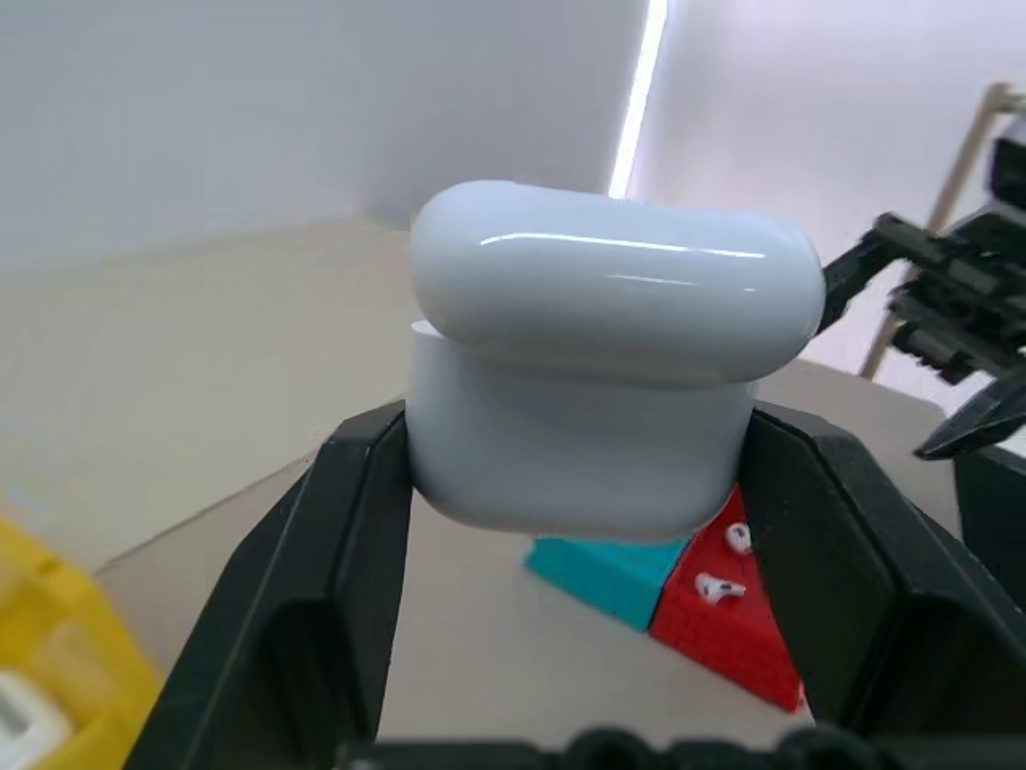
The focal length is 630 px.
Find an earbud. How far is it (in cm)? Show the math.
Location: (710, 586)
Edges: (695, 583), (733, 596)
Size in pixels = √((733 − 695)² + (596 − 583)²) = 40 px
Actual size ≈ 1.8 cm
Depth = focal length × actual size ÷ size in pixels = 630 × 1.8 ÷ 40 = 28.4 cm
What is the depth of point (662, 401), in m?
0.084
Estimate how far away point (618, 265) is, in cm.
7.1
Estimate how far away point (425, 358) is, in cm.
8.6
